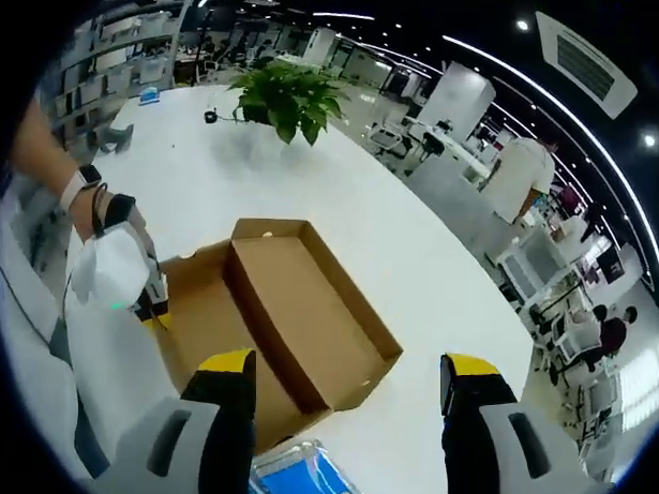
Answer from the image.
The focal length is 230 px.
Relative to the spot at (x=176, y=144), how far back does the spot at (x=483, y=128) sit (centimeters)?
369.3

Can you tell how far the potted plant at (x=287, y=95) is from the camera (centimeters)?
52.3

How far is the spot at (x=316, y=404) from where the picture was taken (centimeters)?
24.6

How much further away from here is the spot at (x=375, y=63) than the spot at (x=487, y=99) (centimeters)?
105.0

